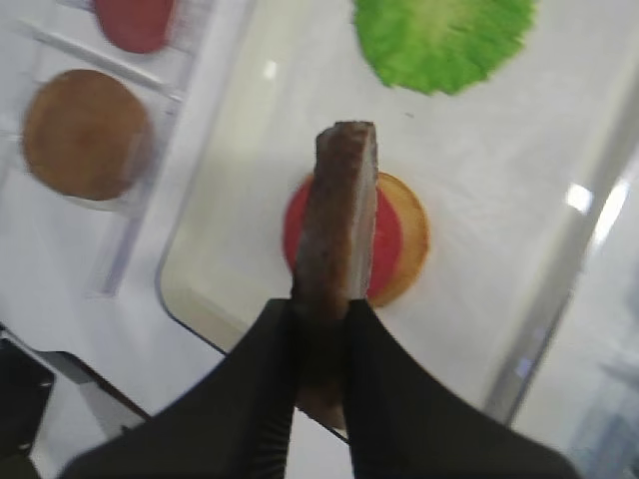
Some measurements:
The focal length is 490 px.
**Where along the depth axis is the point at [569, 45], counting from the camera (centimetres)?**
Approximately 28.6 cm.

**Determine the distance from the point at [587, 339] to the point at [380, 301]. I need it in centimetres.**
About 11.9 cm apart.

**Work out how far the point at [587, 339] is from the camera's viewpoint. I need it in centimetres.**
About 28.0 cm.

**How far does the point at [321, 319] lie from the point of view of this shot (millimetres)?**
The camera is 108 mm from the point at [321, 319].

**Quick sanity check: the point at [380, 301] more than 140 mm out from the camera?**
yes

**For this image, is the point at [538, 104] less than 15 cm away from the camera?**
no

